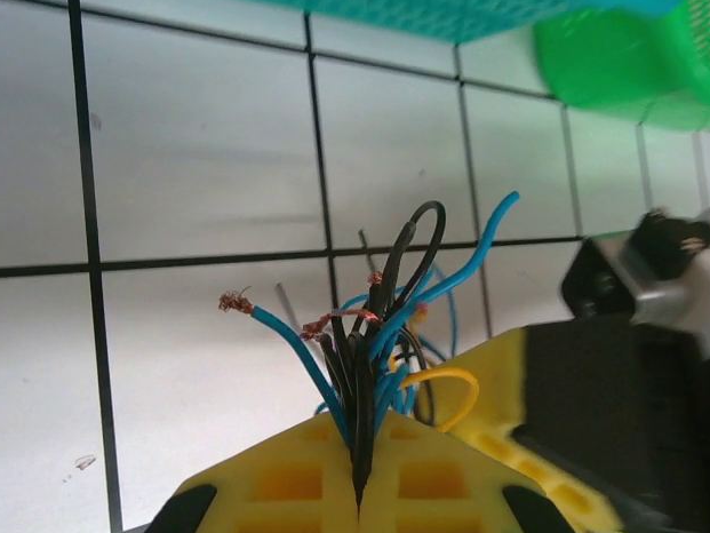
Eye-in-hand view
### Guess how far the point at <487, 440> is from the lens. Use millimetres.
127

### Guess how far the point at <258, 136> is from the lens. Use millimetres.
205

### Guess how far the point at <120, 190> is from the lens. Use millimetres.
174

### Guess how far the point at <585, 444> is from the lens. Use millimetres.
113

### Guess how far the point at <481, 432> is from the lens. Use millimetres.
126

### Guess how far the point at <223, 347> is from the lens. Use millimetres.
188

